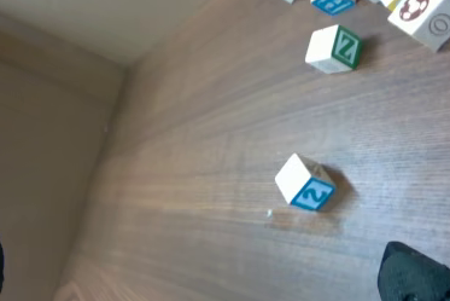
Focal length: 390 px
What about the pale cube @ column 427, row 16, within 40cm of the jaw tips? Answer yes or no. Yes
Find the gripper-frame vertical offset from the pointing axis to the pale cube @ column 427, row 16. 2.5cm up
